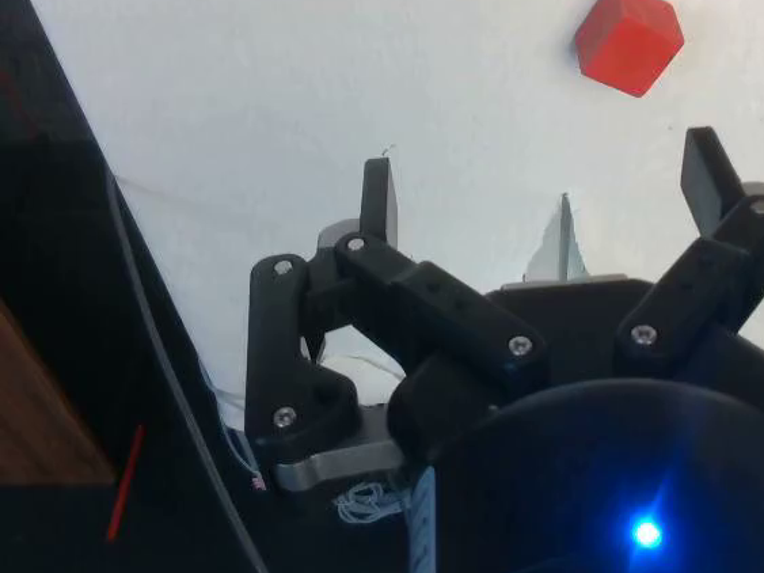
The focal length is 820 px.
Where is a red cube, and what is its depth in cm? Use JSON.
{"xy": [628, 38], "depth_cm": 53.6}
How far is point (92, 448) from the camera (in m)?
1.106
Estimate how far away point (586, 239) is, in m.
0.742
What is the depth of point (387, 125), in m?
0.656
